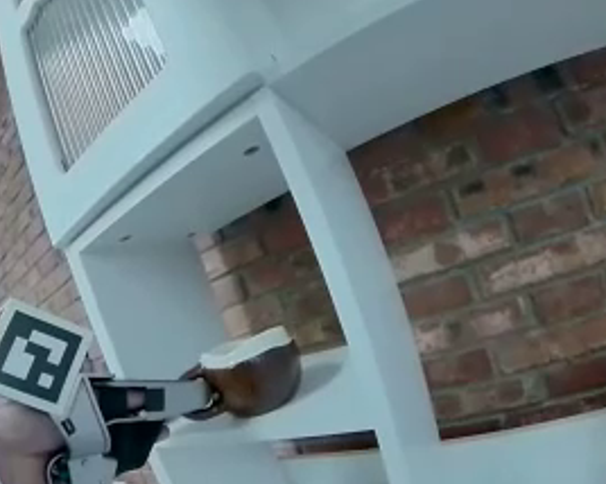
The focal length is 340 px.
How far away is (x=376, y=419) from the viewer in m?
0.229

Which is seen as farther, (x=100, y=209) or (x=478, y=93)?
(x=478, y=93)

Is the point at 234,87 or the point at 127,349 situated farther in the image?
the point at 127,349

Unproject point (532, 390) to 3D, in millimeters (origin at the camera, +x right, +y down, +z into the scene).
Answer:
(365, 203, 465)

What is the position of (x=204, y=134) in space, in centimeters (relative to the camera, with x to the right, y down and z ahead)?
(-7.5, -8.8, 27.0)

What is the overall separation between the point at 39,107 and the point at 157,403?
1.221 ft

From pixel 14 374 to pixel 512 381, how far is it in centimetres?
61.5

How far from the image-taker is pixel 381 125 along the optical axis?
0.437 m

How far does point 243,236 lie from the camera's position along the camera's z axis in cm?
62.0

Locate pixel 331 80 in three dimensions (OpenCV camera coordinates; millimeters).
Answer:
(26, -132, 284)

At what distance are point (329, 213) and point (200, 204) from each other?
19.2 cm

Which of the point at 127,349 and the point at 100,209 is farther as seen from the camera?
the point at 127,349

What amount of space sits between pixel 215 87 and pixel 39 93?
0.272 metres

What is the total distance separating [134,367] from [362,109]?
0.382 meters

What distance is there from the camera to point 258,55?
24.7cm

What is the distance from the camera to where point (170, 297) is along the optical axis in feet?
1.471

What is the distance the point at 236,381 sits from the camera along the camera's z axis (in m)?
0.281

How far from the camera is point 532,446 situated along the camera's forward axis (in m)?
0.381

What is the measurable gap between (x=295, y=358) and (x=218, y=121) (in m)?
0.219

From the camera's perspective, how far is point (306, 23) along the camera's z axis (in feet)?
0.789

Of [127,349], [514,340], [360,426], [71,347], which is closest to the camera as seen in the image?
[71,347]

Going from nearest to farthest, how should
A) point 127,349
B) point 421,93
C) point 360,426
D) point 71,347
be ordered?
1. point 71,347
2. point 360,426
3. point 127,349
4. point 421,93

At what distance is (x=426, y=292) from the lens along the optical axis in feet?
1.709
